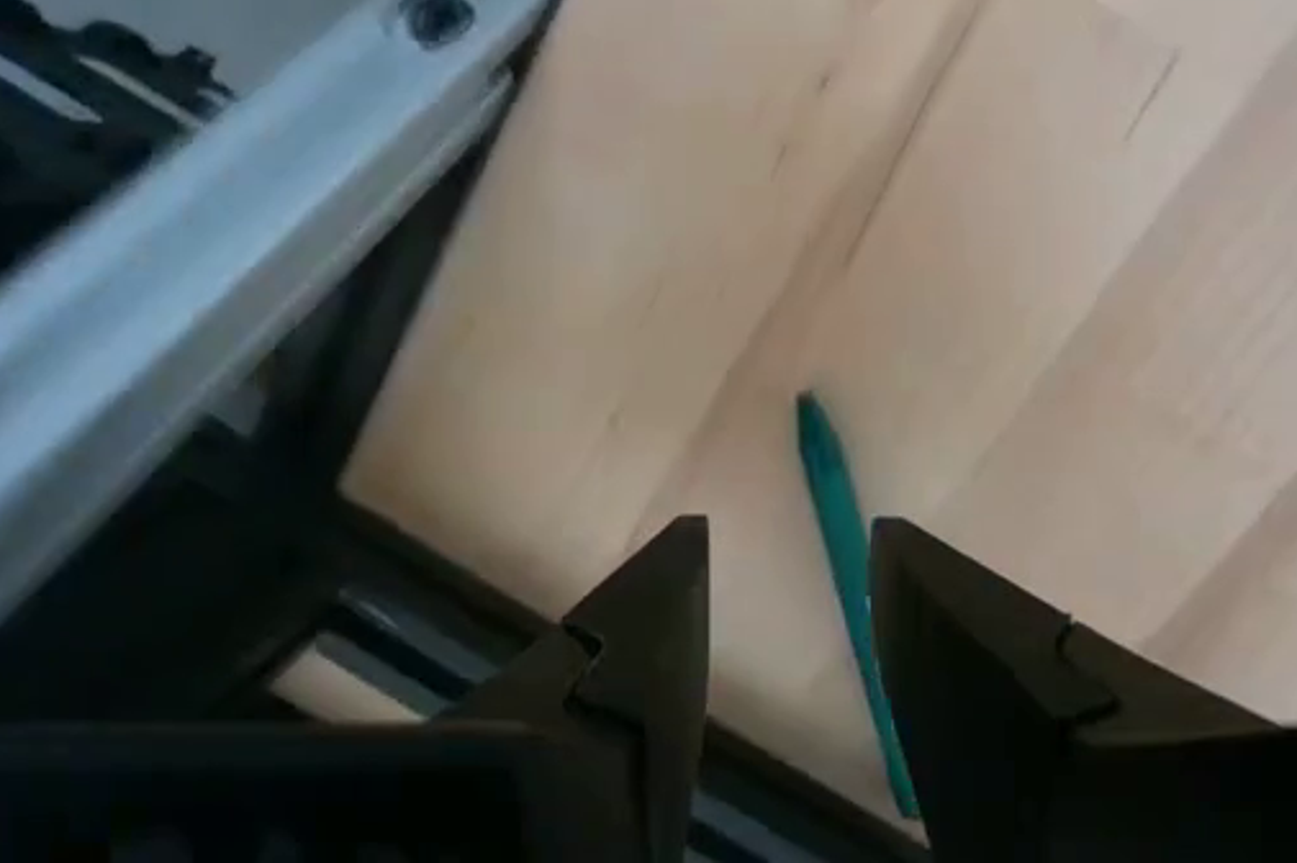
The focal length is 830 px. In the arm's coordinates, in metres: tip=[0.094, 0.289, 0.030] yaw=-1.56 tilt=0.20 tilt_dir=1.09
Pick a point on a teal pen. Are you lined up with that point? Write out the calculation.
Teal pen: at (843, 589)
Where the gripper would land: (819, 453)
Offset right in the image: about 0.006 m
Offset up in the image: about -0.027 m
Image right, in the arm's axes = (cos(yaw), sin(yaw)) = (cos(-1.56), sin(-1.56)) = (0.011, -1.000)
Image up, in the arm's axes = (-sin(yaw), cos(yaw)) = (1.000, 0.011)
Move = offset right * image right + offset up * image up = 0.006 * (0.011, -1.000) + (-0.027) * (1.000, 0.011) = (-0.027, -0.006) m
Goal = tip + move = (0.094, 0.289) + (-0.027, -0.006) = (0.067, 0.283) m
Length of the move = sqrt((-0.027)^2 + (-0.006)^2) = 0.028 m
Lined up (within 0.02 m)? 0.028 >= 0.02, so no
